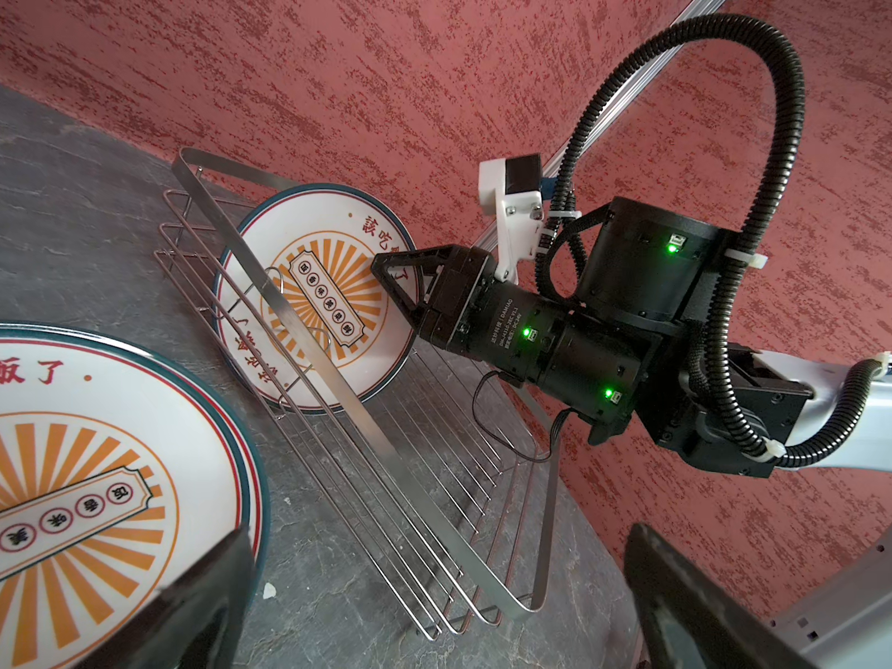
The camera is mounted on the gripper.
The gripper's remaining advance to be level with the orange sunburst at (350, 272) is 0.252 metres.
For the fingers to line up with the orange sunburst at (350, 272), the hand should shift 0.072 metres left.
